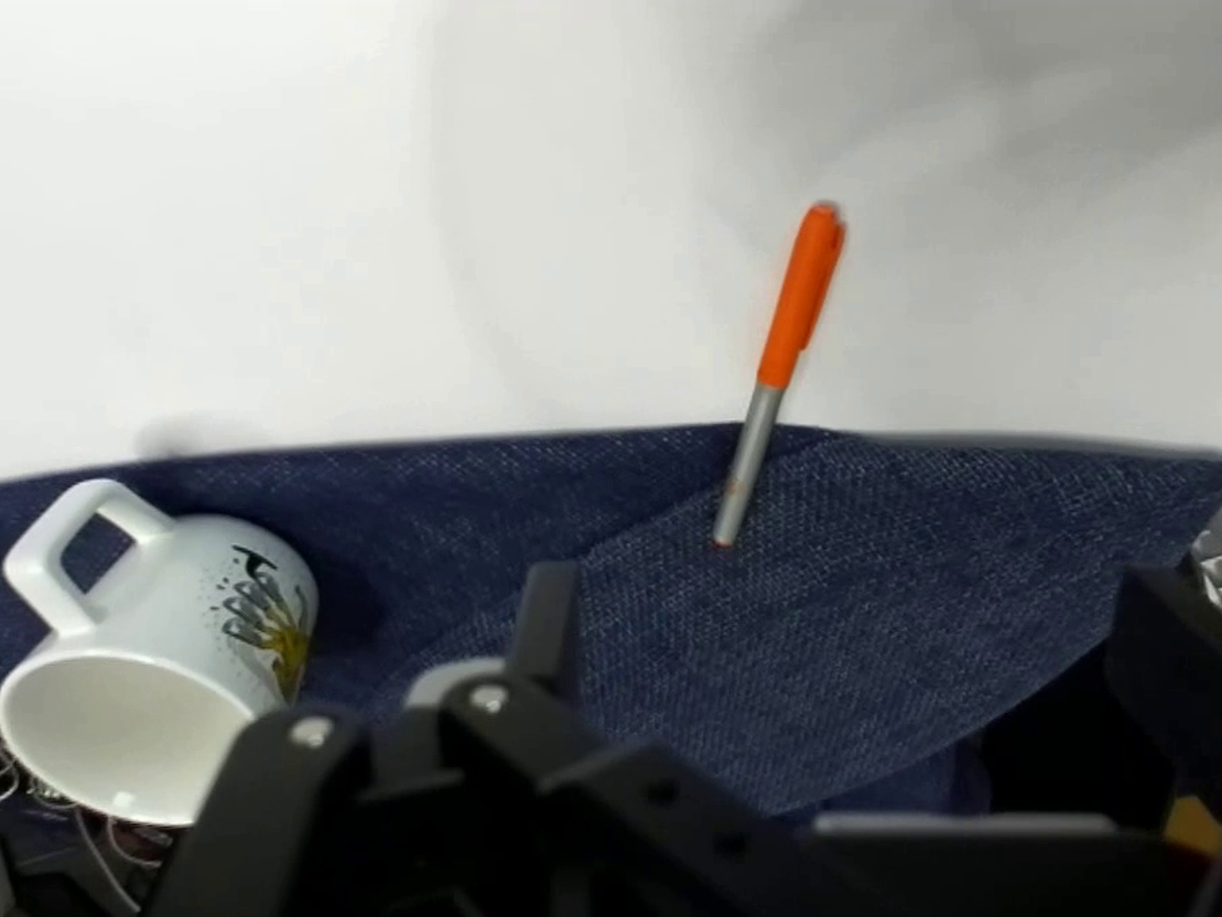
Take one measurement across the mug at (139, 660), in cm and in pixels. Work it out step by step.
Actual span ~ 11.1 cm
Edge pixels: (94, 812), (183, 517)
Span in the image = sqrt((183 - 94)**2 + (812 - 517)**2) = 308 px
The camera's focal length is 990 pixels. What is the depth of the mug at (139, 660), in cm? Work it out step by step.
Distance from the camera = focal length * actual span / span in the image = 990 * 11.1 / 308 = 35.7 cm
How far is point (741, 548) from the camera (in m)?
0.400
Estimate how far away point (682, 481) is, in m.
0.383
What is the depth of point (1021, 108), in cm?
30.6
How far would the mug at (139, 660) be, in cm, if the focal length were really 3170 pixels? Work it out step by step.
Distance from the camera = focal length * actual span / span in the image = 3170 * 11.1 / 308 = 114.2 cm
